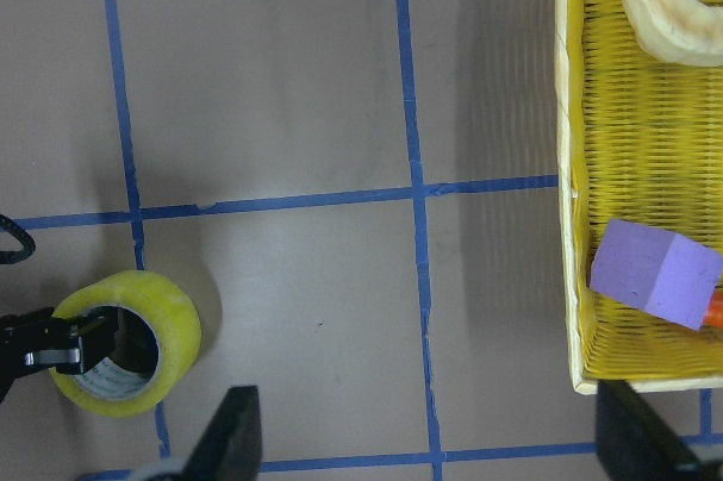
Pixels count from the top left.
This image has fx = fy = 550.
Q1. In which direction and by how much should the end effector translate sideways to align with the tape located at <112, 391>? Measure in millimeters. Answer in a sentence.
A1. The left/right displacement of the tape located at <112, 391> relative to the tool tip is 237 millimeters to the left.

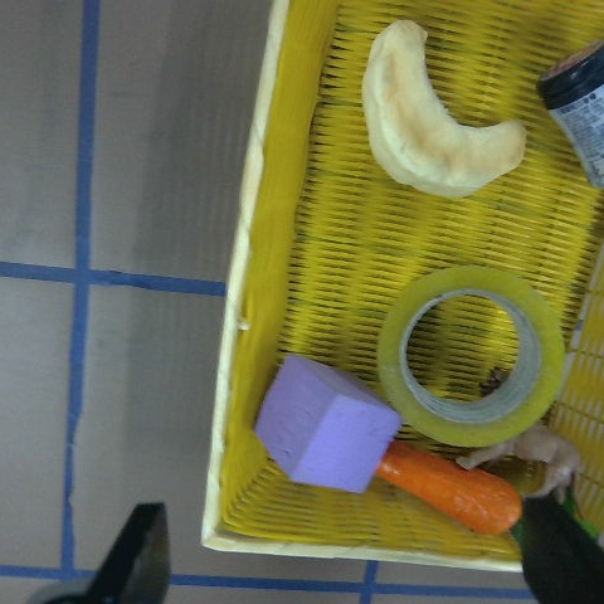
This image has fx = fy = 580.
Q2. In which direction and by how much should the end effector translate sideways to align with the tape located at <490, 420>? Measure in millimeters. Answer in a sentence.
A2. The left/right displacement of the tape located at <490, 420> relative to the tool tip is 104 millimeters to the right.

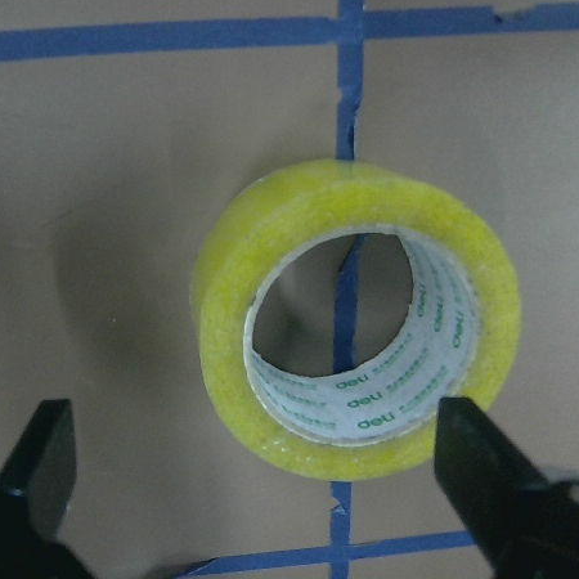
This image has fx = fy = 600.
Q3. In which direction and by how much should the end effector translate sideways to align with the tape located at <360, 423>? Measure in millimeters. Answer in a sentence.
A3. The left/right displacement of the tape located at <360, 423> relative to the tool tip is 44 millimeters to the right.

